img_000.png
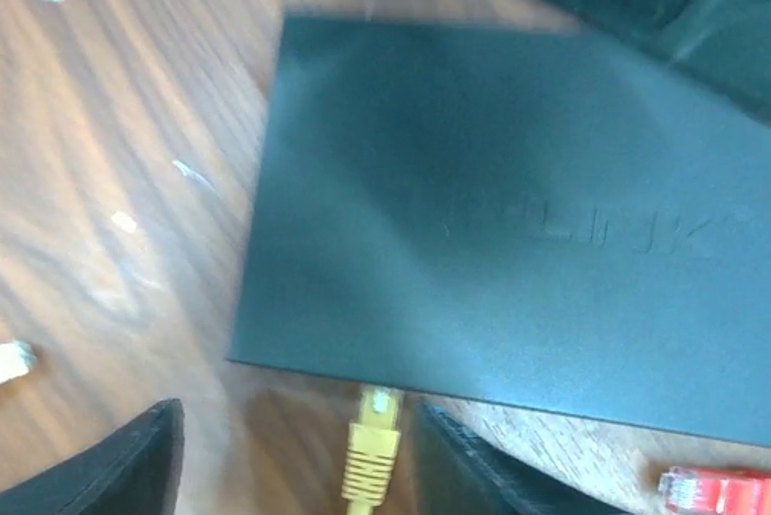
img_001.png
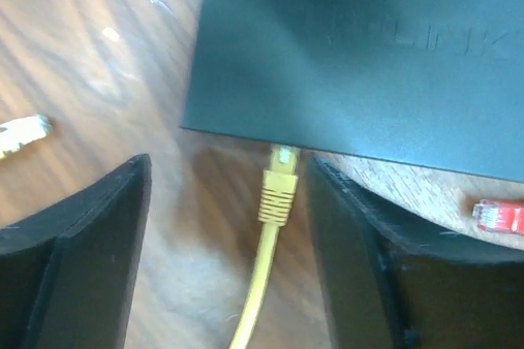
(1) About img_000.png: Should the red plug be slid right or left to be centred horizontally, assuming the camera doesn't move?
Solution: left
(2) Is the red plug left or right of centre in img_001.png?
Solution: right
